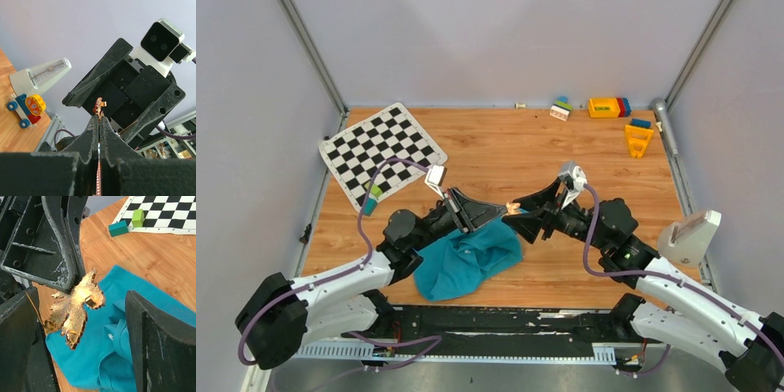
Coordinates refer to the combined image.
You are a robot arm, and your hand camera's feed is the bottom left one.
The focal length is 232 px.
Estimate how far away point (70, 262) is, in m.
0.152
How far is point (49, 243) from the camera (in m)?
0.182
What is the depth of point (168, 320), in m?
0.091
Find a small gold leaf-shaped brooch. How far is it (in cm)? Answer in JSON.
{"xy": [74, 308], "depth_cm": 13.5}
